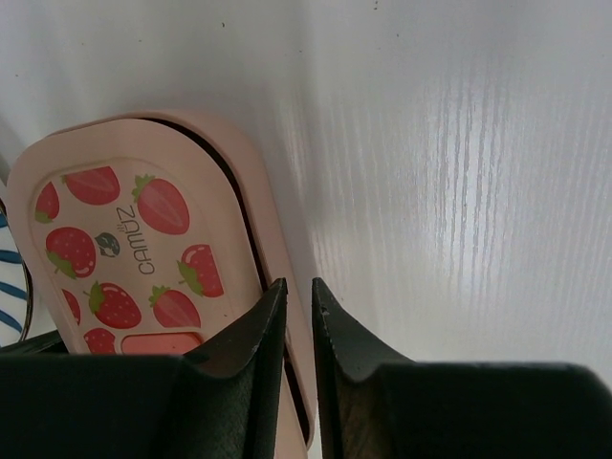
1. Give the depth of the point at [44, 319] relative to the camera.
22.4 centimetres
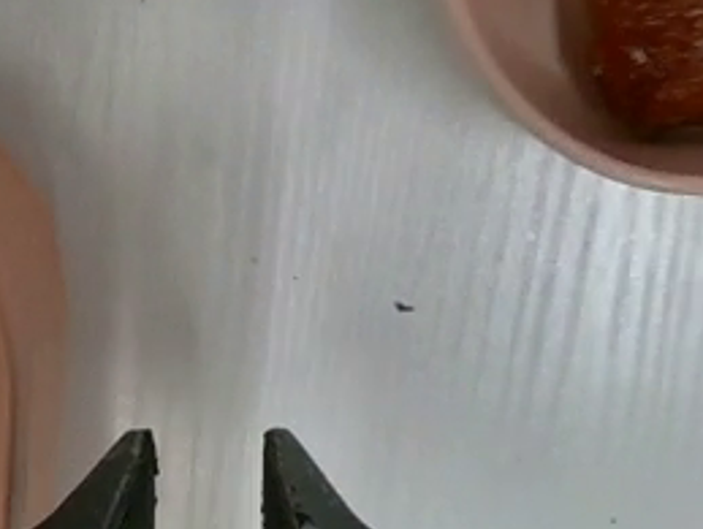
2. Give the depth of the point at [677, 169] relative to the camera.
15.1 centimetres
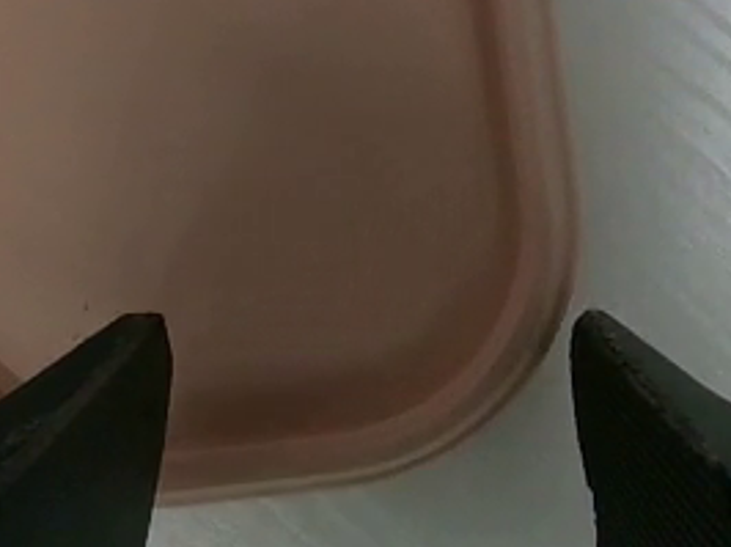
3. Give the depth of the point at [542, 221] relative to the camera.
15.1 centimetres
